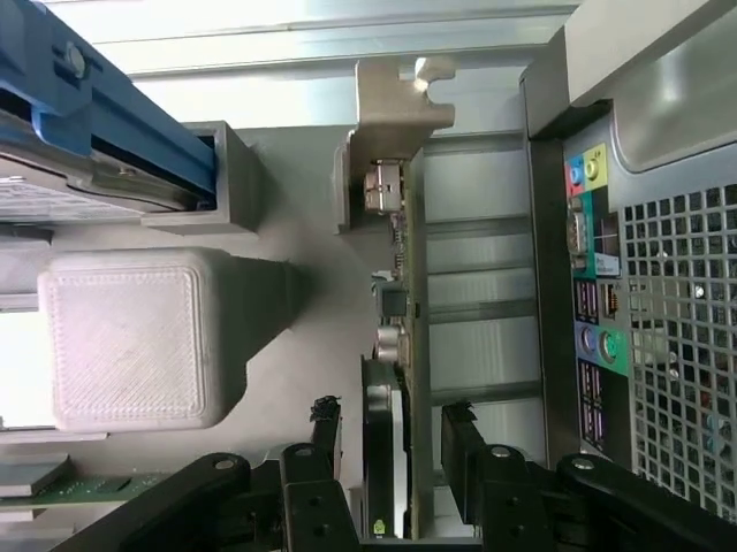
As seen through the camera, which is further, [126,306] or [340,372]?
[340,372]

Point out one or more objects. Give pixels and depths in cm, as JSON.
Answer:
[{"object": "gpu", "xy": [404, 289], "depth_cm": 13.5}]

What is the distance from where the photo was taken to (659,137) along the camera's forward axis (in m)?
0.141

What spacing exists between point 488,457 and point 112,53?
23.5 centimetres

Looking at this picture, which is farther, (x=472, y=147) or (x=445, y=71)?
(x=472, y=147)

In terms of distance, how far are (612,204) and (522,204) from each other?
53 millimetres

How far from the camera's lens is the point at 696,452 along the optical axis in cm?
13.2

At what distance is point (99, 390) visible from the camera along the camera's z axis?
6.8cm

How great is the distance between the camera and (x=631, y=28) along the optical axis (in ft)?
0.401

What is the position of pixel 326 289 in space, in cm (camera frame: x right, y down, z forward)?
(-1.9, 0.4, 21.0)

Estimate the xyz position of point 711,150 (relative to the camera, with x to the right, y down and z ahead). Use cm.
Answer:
(9.1, -3.5, 11.8)

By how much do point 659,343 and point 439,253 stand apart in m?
0.099

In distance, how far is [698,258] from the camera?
124 mm

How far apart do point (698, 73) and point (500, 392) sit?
148mm

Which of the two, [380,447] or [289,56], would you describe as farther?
[289,56]

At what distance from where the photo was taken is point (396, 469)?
135 millimetres

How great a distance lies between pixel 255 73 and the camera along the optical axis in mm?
212

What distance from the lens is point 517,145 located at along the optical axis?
0.702ft
